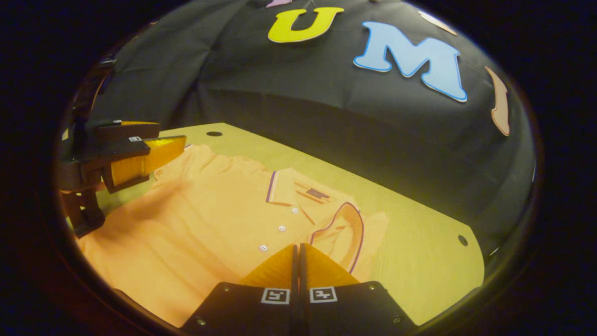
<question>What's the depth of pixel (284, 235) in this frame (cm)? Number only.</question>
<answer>18.3</answer>
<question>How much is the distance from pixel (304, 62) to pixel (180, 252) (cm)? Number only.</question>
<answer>64.1</answer>
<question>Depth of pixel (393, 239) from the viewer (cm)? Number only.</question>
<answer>22.1</answer>
